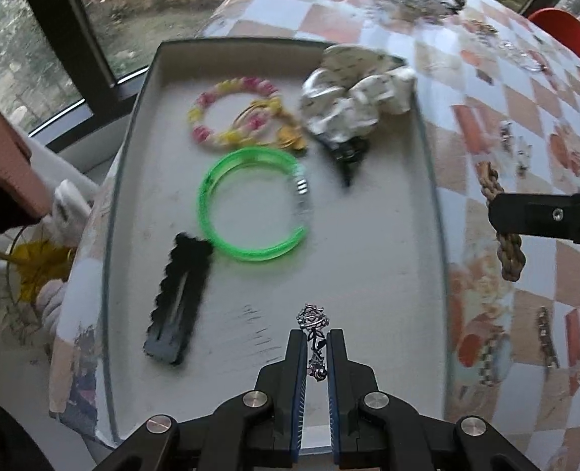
What is the depth value of the black hair clip @ 178,303, in centimeters?
18.5

Depth estimate for the white tray @ 380,238, please. Measure in centimeters.
21.5

Are the camera and the checkered tablecloth @ 541,167 separated by more than 10cm? (yes/no)
Yes

So how far away from us is the spot at pixel 353,219 in this picture, in centimeters?
21.6

What is the depth value of the white scrunchie @ 355,102, in centimeters?
21.5

Camera distance of the spot at pixel 301,224, in centimeters?
19.9

depth check: the spot at pixel 313,332 vs the spot at pixel 186,181, which is farther
spot at pixel 186,181

